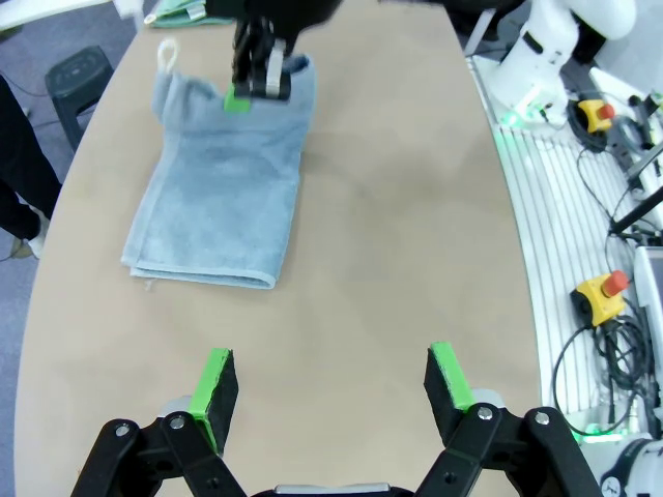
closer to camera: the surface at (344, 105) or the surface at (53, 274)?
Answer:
The surface at (53, 274)
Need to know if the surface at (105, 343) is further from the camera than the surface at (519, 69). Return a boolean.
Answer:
False
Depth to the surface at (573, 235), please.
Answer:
Around 64.5 centimetres
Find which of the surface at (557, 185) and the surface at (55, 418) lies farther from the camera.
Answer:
The surface at (557, 185)
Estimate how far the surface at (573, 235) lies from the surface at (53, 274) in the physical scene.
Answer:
Around 86.4 centimetres
